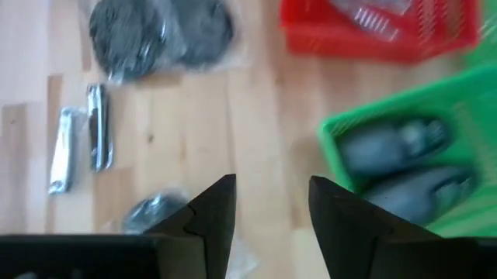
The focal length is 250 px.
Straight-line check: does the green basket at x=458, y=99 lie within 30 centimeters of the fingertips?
Yes.

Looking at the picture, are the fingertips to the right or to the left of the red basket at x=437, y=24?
Left.

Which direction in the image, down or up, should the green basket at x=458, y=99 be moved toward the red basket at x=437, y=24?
Up.

